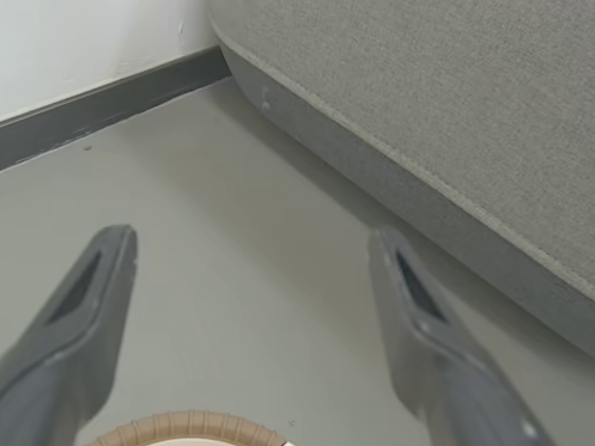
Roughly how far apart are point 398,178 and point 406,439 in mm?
208

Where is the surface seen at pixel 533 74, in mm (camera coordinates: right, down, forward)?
(149, -94, 379)

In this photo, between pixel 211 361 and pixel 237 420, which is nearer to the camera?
pixel 237 420

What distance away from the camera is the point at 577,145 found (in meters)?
0.378

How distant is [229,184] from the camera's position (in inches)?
23.71

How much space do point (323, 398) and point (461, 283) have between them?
0.606ft

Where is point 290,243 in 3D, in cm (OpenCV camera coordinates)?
(-0.7, 2.0, 56.2)

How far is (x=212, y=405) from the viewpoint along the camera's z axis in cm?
43.3

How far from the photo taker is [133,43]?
1.920 ft

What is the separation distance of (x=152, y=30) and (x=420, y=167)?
32.1cm

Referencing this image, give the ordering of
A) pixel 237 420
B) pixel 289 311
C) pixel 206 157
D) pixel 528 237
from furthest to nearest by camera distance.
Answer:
pixel 206 157 > pixel 289 311 > pixel 528 237 > pixel 237 420

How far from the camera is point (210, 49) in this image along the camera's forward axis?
670 millimetres

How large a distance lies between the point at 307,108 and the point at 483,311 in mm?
243

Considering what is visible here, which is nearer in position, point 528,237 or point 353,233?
point 528,237

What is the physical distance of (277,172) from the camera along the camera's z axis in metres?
0.626

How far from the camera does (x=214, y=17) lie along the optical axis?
0.556 meters

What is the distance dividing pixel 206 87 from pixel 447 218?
0.365 m

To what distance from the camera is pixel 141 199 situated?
1.851 ft

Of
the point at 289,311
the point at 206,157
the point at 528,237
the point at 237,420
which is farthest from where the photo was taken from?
the point at 206,157

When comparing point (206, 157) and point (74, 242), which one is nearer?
point (74, 242)

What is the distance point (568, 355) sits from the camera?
0.524 meters

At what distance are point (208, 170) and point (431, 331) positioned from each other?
53.3 cm

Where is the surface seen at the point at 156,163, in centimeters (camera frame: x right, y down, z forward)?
(-14.9, -6.3, 60.5)
